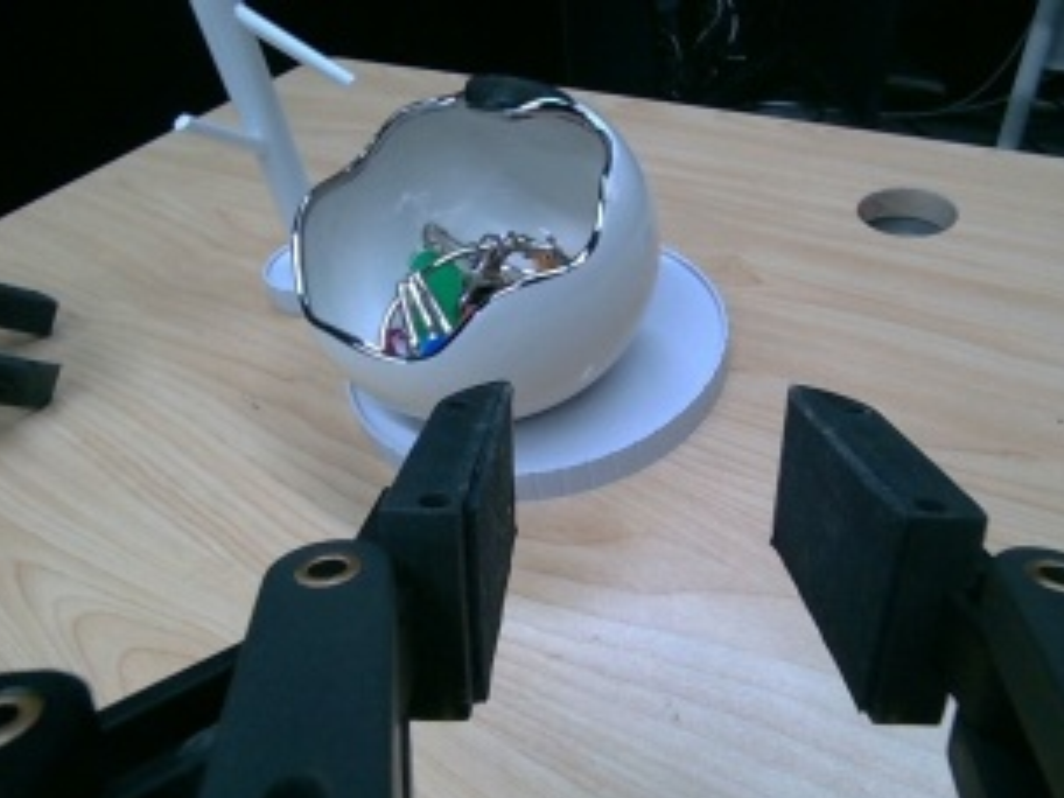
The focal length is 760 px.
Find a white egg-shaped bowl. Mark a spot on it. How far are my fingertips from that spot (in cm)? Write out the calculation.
Where the fingertips would meet: at (646, 464), depth ≈ 11.2 cm
White egg-shaped bowl: at (491, 159), depth ≈ 32.5 cm
Ahead = object depth - fingertip depth = 32.5 - 11.2 = 21.3 cm
Right of the fingertips ≈ -4.9 cm
Down from the fingertips ≈ -11.8 cm
Total distance = √(ahead² + right² + down²) = √(21.3² + (-4.9)² + (-11.8)²) = 24.8 cm
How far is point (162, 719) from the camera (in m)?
0.065
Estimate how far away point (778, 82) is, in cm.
196.0
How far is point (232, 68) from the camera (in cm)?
32.8
